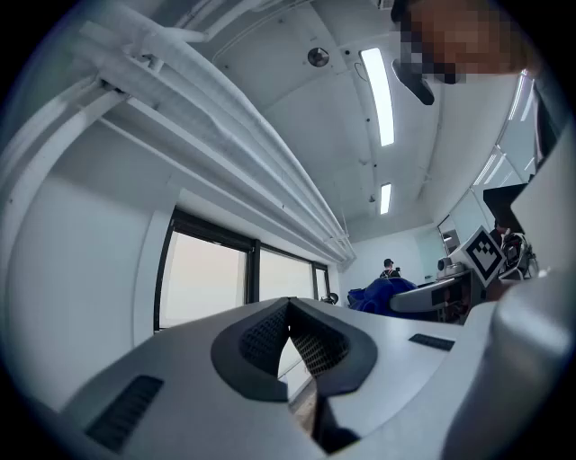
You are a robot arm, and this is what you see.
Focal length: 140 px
Q: camera distance: pixel column 370, row 269 less than pixel column 214, row 145? Reply YES or NO.
A: NO
Q: Say the depth of pixel column 292, row 244. Give it in feet.
A: 5.6
Q: Is pixel column 216, row 306 less than 7 ft out from the lens? Reply YES or NO.
A: YES
Q: Under 20 ft from the camera, pixel column 373, row 213? Reply YES or NO.
A: YES
Q: How far into the scene is pixel column 414, row 221, counting from the camera? Give it in feet.
A: 11.0
